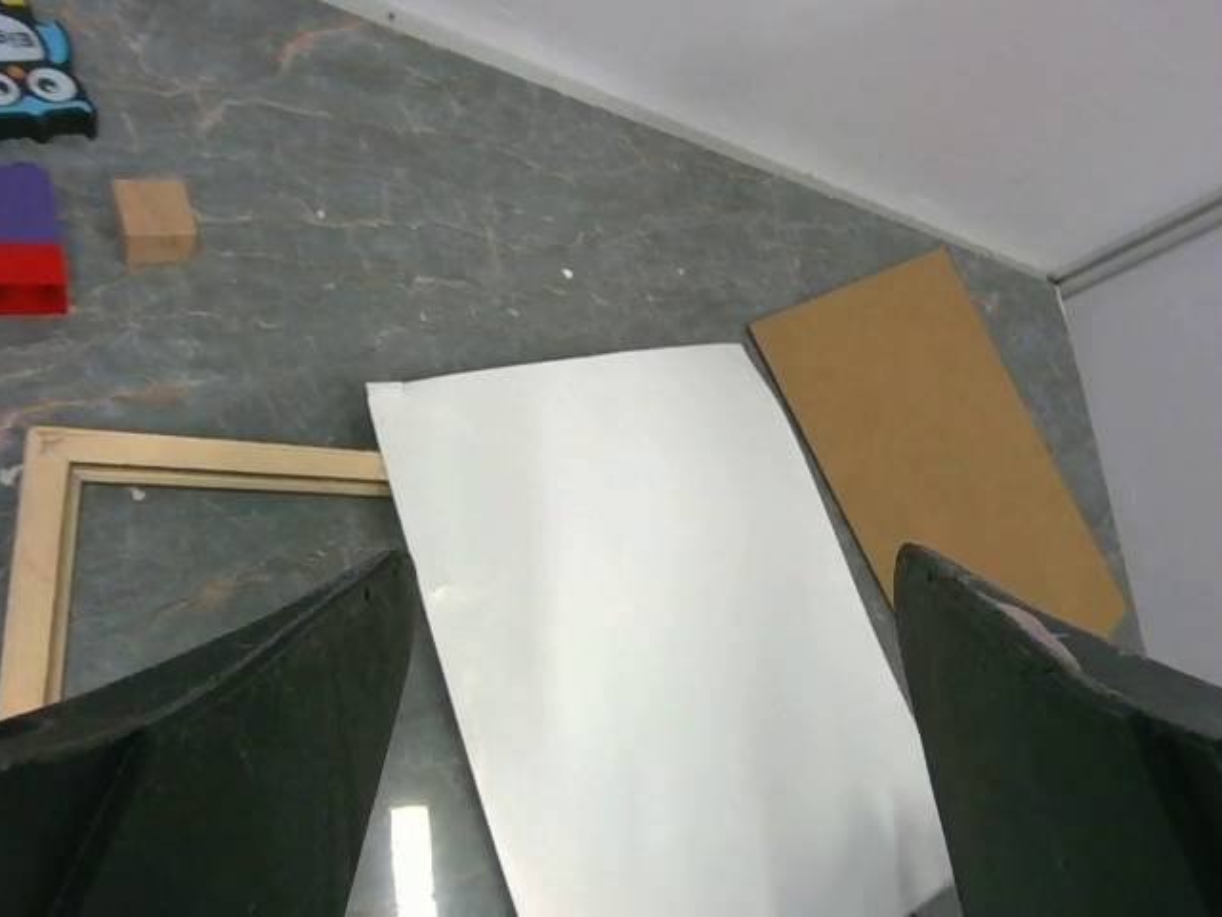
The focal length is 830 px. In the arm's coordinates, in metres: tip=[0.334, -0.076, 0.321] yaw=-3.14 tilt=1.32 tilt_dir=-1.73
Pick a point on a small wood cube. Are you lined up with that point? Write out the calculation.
Small wood cube: pixel (151, 199)
Spot straight below the gripper: (314, 711)
Offset right in the image ≈ -0.116 m
Offset up in the image ≈ 0.226 m
Image right, in the arm's axes = (cos(yaw), sin(yaw)) = (cos(-3.14), sin(-3.14)) = (-1.000, -0.002)
Image up, in the arm's axes = (-sin(yaw), cos(yaw)) = (0.002, -1.000)
Move = offset right × image right + offset up × image up = -0.116 × (-1.000, -0.002) + 0.226 × (0.002, -1.000) = (0.116, -0.226) m
Goal = tip + move = (0.334, -0.076) + (0.116, -0.226) = (0.450, -0.302) m
Length of the move = √(0.116² + (-0.226)²) = 0.254 m
Lined up (within 0.02 m)? 0.254 ≥ 0.02, so no
